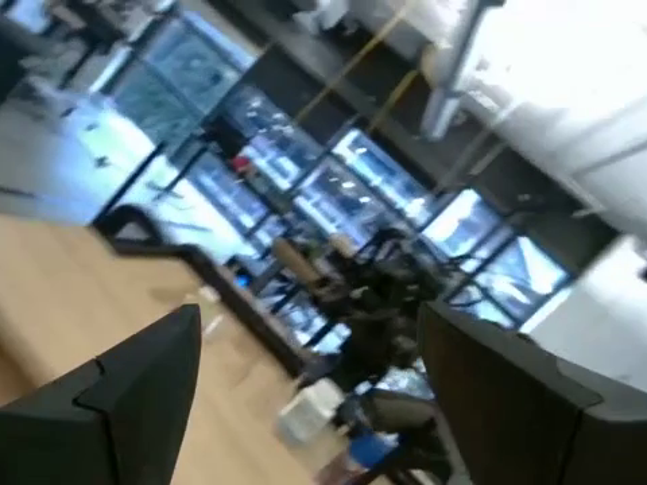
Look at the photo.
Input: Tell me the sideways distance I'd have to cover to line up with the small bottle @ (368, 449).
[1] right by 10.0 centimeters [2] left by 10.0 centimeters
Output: 1
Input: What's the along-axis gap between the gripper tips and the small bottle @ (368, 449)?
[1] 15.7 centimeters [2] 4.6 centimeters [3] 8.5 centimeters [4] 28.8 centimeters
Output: 4
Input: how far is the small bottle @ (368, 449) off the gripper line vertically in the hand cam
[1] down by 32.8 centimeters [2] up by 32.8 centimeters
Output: 1
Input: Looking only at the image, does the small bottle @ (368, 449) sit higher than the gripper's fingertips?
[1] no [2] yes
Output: 1
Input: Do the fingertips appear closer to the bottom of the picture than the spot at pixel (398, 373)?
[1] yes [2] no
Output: 2
